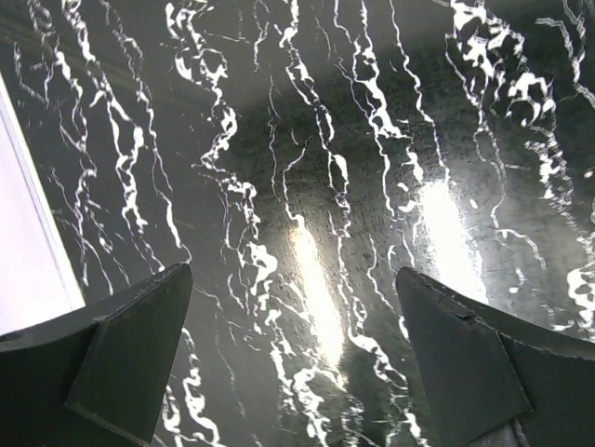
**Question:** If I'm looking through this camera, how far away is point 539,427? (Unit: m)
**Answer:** The depth is 0.065 metres.

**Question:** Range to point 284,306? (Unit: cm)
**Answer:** 39.9 centimetres or so.

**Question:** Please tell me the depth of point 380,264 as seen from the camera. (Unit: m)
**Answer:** That's 0.375 metres.

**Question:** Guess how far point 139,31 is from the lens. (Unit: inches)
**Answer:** I'd estimate 15.0 inches.

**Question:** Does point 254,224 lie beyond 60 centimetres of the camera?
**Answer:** No

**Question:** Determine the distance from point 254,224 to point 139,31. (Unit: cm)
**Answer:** That's roughly 23.9 centimetres.

